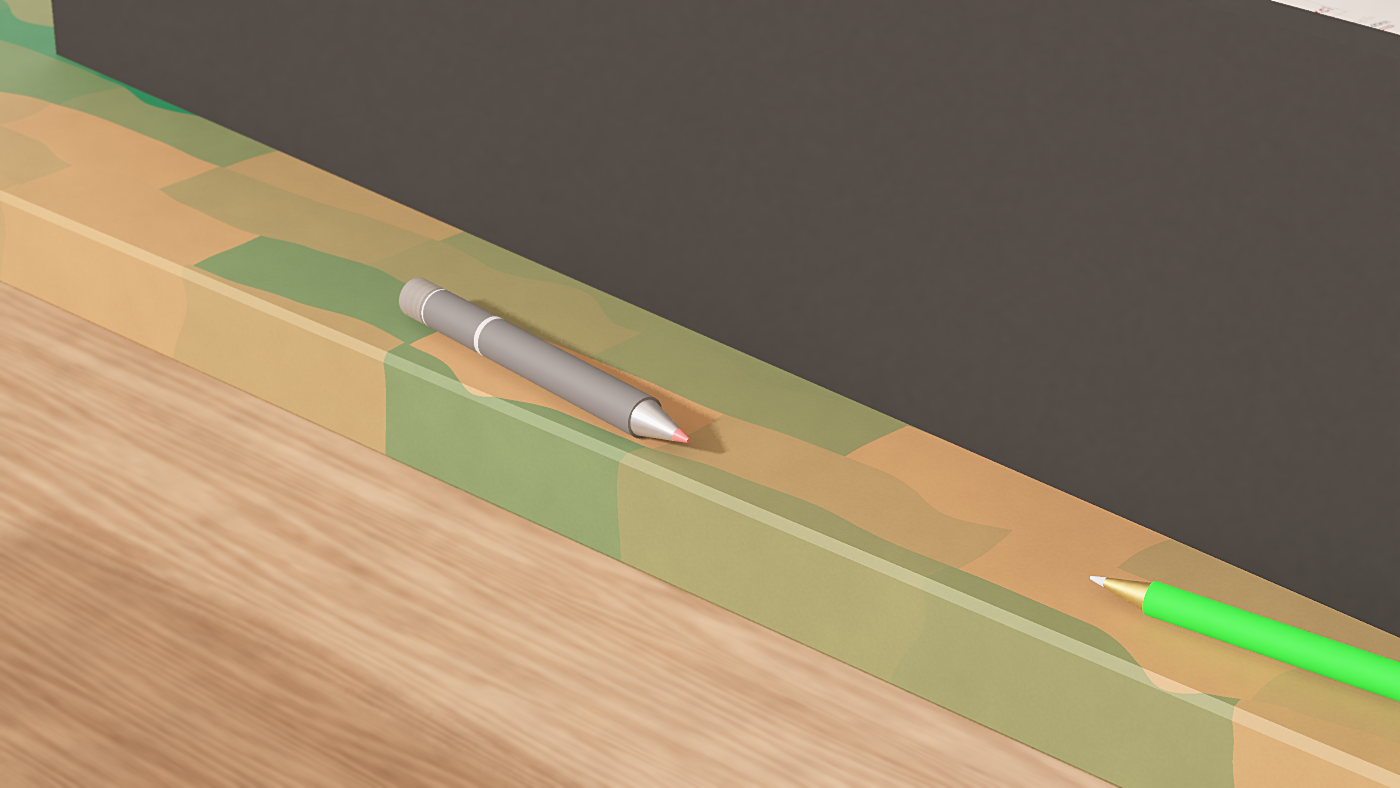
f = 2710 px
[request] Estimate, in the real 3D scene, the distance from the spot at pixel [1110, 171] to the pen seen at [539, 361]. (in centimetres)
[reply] Estimated: 15.3 cm.
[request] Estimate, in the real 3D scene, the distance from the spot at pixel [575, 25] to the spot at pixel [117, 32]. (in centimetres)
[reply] Estimated: 22.4 cm.
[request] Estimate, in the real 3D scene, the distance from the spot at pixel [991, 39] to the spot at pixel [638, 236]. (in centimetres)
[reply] Estimated: 13.8 cm.
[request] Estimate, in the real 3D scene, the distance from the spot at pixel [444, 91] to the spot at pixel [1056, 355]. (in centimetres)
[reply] Estimated: 21.5 cm.
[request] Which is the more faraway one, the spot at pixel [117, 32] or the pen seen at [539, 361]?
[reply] The spot at pixel [117, 32] is the farther one.
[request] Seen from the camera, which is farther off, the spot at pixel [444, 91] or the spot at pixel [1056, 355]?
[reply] The spot at pixel [444, 91] is further.
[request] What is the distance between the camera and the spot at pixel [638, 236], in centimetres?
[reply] It's 69.7 cm away.
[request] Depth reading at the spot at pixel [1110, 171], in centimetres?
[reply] Somewhere near 57.7 cm.
